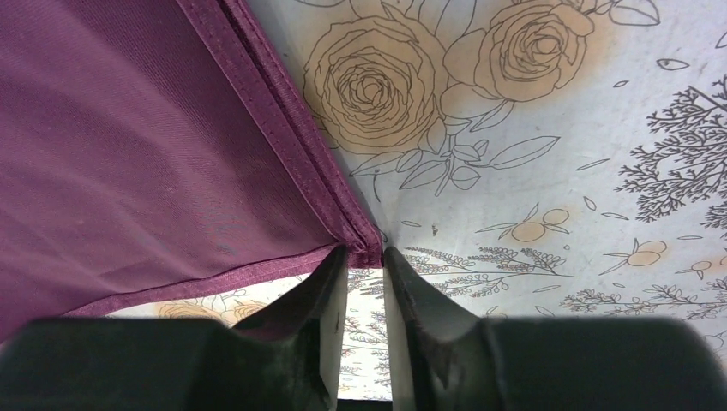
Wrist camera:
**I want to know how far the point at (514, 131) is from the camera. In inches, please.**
Roughly 4.2in.

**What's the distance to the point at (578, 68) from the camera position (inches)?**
Roughly 3.7in.

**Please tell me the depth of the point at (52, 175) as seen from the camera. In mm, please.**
Roughly 134mm.

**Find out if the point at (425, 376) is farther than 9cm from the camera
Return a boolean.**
False

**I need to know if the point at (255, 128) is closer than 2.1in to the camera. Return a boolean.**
False

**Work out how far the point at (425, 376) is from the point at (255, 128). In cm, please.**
Roughly 8.8cm.

